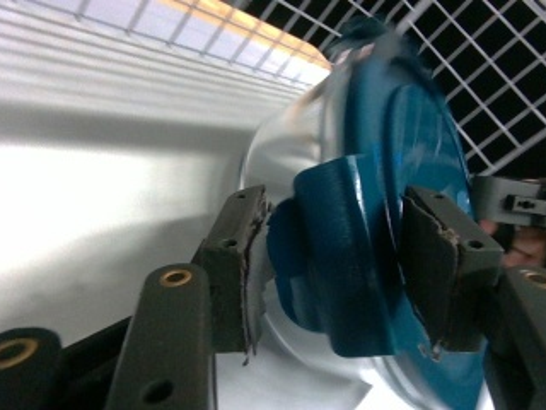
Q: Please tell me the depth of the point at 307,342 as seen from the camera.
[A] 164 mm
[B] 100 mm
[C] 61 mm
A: [A]
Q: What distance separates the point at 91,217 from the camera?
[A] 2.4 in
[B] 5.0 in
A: [B]
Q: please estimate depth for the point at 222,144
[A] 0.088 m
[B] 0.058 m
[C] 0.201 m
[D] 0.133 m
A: [C]
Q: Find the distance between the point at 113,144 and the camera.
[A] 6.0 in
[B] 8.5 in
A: [A]
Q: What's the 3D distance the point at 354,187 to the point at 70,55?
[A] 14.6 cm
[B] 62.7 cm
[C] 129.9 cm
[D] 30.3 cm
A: [A]
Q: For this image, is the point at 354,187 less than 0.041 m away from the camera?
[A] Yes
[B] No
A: [B]
